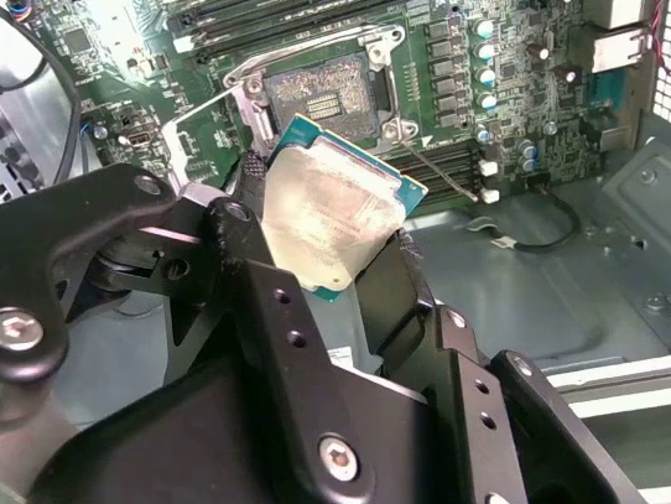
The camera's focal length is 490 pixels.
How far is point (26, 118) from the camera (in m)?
0.307
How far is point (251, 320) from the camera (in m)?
0.080
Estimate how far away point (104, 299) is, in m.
0.097
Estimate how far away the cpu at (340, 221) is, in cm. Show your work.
Real size ≈ 4.1 cm
Endpoints: (265, 177), (381, 246)
Apparent size = √((381 − 265)² + (246 − 177)²) = 135 px
Distance from the camera = focal length × real size / apparent size = 490 × 4.1 / 135 = 14.9 cm
